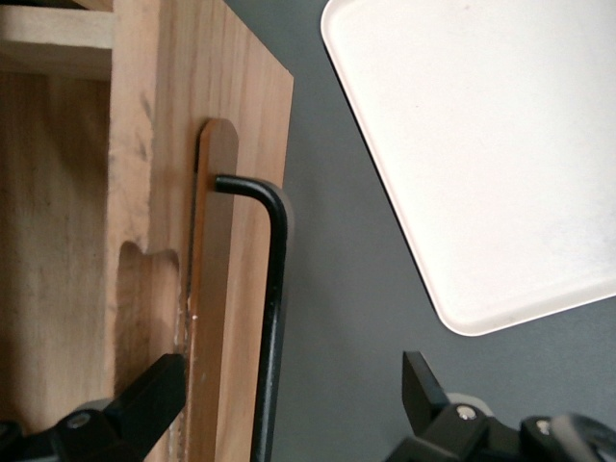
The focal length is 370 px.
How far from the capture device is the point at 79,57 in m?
0.158

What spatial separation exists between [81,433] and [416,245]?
0.350m

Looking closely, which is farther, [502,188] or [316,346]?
[316,346]

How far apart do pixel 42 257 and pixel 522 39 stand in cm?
45.3

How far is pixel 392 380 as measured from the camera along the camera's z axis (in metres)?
0.427

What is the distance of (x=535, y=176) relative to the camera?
36.5 cm

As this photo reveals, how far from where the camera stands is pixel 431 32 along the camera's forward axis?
365 millimetres

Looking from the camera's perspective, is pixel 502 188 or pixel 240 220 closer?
pixel 240 220

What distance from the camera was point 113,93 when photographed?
0.115m

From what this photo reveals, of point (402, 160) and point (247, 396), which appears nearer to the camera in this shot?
point (247, 396)

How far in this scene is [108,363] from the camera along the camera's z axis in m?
0.118

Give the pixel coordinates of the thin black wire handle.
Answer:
(275, 319)

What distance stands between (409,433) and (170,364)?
0.392m

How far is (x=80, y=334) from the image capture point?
27.6cm

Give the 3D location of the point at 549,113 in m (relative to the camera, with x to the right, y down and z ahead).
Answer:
(0.229, -0.115, 0.355)

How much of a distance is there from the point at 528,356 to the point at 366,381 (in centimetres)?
17.8

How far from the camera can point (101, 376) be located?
0.281 meters

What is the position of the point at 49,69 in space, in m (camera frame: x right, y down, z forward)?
(-0.148, -0.092, 0.207)
